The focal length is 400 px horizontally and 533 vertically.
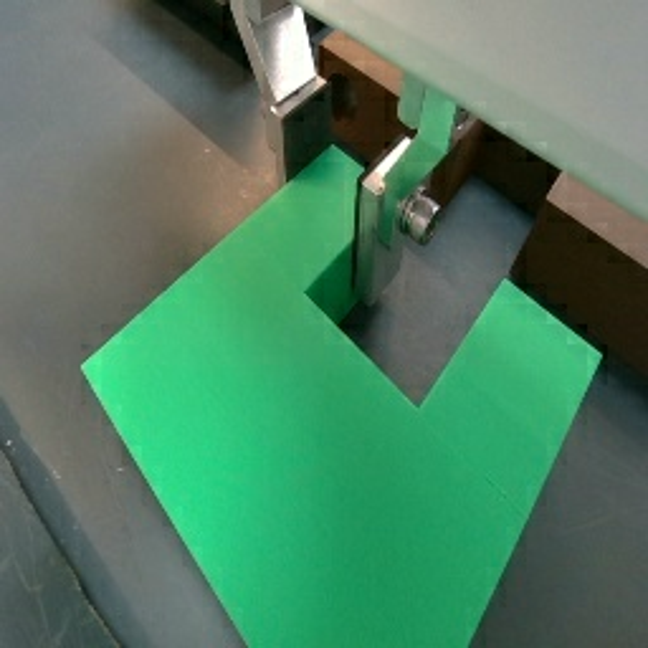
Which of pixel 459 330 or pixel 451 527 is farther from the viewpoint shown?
pixel 459 330

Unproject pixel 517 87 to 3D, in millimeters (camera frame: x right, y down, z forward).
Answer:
(32, -29, 63)

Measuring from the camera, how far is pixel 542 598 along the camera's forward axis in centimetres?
11.0

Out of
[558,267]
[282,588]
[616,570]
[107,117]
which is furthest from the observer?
[107,117]

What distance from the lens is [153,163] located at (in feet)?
0.595

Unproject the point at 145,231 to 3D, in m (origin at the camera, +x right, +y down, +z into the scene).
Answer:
(-0.071, -0.029, 0.164)

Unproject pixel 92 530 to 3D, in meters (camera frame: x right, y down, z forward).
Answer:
(-0.065, 0.045, 0.114)

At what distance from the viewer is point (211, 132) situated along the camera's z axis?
0.630ft

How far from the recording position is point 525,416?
0.106 meters

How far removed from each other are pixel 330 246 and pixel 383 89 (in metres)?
0.064

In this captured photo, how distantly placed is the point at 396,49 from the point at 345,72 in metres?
0.103

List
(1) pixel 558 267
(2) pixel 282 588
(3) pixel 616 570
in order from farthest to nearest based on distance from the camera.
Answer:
(1) pixel 558 267
(3) pixel 616 570
(2) pixel 282 588

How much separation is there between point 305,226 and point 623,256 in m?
0.105

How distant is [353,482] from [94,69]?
0.217 metres

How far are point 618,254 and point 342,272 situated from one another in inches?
3.56

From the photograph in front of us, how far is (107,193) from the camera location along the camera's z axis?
0.172m

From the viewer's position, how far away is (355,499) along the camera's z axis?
0.096 metres

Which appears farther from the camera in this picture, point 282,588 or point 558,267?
point 558,267

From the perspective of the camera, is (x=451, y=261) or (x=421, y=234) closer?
(x=421, y=234)

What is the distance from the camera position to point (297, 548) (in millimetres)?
91

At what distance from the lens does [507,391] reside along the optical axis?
0.359ft

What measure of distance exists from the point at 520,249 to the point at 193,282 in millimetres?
133

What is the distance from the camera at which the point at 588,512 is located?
0.121 meters
